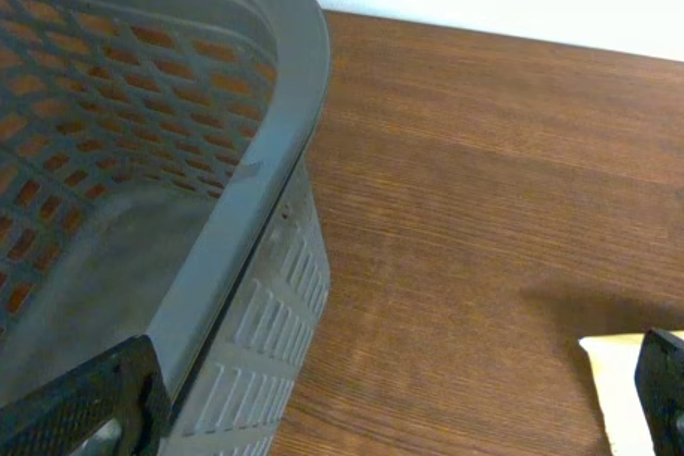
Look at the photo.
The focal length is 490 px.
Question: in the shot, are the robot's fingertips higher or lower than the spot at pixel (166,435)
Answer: higher

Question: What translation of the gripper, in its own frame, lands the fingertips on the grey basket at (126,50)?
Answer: left 6.0 inches, then up 0.9 inches, then forward 8.0 inches

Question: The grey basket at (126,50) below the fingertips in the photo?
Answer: no

